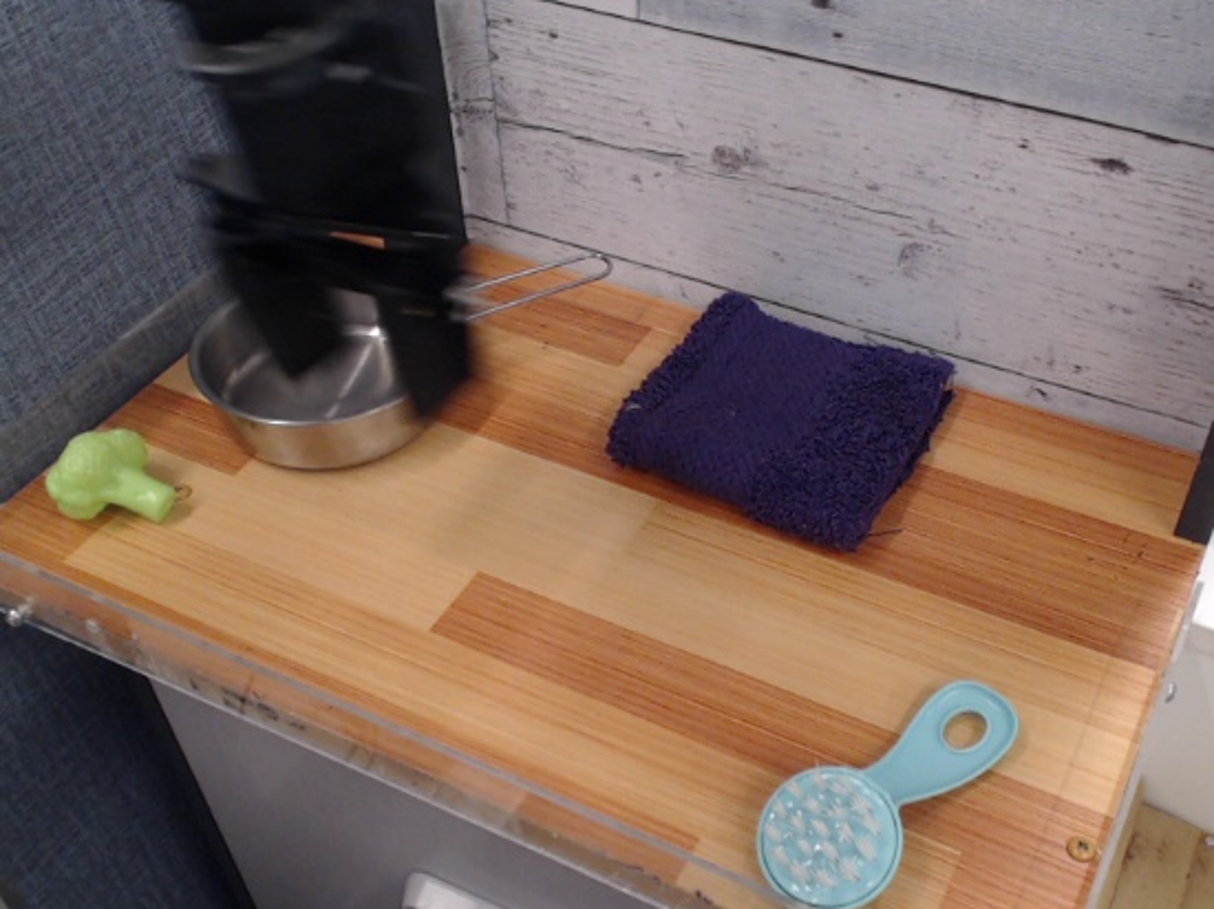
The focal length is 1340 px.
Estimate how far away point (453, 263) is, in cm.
35.8
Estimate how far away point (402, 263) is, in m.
0.362
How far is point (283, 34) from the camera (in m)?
0.331
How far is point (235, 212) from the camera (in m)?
0.393
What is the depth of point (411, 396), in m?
0.388
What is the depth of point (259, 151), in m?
0.355
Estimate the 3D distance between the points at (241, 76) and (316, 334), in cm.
10.6
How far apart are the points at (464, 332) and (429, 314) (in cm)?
2.7
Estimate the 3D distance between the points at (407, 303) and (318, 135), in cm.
4.8
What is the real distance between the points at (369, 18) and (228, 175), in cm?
6.8
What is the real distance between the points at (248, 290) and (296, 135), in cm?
6.8
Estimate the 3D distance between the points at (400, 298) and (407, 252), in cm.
1.4
